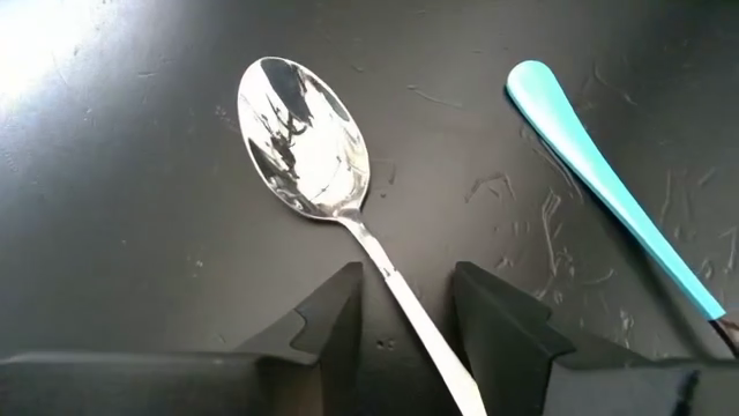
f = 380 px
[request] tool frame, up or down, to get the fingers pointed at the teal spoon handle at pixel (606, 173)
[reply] up
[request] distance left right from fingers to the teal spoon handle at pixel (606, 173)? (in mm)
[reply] right: 60 millimeters
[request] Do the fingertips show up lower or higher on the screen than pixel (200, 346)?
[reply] higher
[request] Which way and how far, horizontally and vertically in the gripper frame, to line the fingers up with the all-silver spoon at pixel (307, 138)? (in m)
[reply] left: 0.030 meters and up: 0.038 meters
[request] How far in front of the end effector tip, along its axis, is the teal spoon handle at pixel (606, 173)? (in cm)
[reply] ~1.2 centimeters
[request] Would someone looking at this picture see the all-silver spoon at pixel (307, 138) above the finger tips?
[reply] yes
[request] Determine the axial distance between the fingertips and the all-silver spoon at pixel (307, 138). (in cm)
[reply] ~1.6 centimeters
